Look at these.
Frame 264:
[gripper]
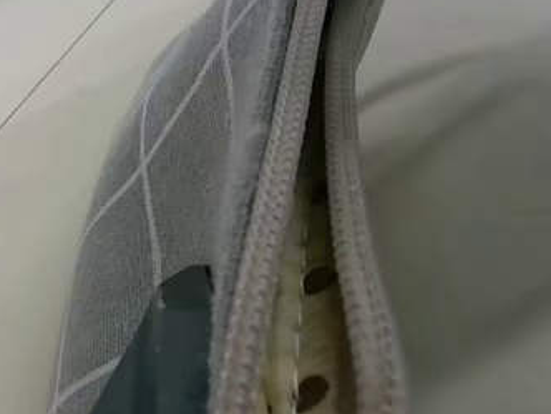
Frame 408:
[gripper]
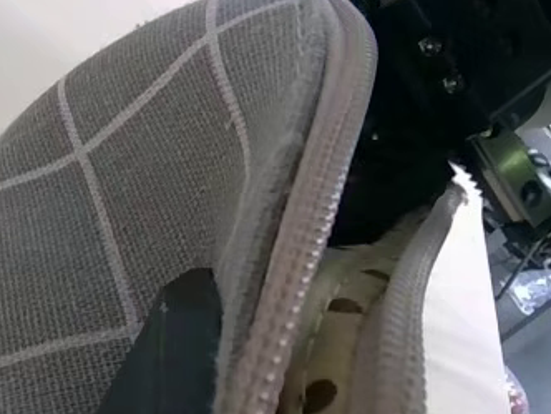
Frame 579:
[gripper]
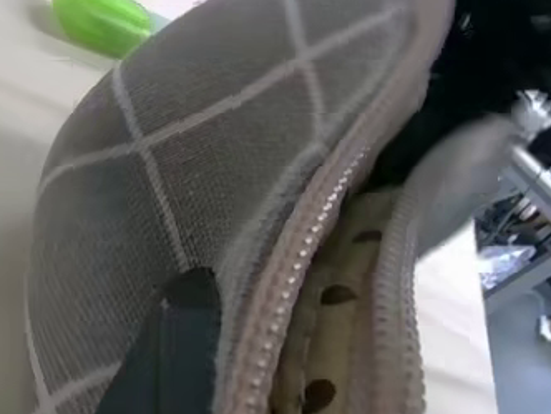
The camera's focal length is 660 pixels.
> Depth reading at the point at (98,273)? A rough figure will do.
105 mm
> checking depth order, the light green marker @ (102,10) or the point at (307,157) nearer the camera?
the point at (307,157)
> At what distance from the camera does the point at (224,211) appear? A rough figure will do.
99 mm
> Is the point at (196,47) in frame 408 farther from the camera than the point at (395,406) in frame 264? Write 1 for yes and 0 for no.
1
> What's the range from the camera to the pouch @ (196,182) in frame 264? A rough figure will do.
111 mm
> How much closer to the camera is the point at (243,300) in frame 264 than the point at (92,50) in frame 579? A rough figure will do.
197 mm
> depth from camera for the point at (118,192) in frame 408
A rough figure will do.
113 mm
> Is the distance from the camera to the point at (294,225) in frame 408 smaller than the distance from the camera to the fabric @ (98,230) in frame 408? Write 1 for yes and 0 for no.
1
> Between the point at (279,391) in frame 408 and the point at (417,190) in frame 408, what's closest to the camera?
the point at (279,391) in frame 408
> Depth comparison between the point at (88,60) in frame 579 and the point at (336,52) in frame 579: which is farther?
the point at (88,60) in frame 579
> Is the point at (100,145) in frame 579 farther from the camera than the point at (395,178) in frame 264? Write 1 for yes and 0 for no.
0
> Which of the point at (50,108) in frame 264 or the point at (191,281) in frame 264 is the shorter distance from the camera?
the point at (191,281) in frame 264
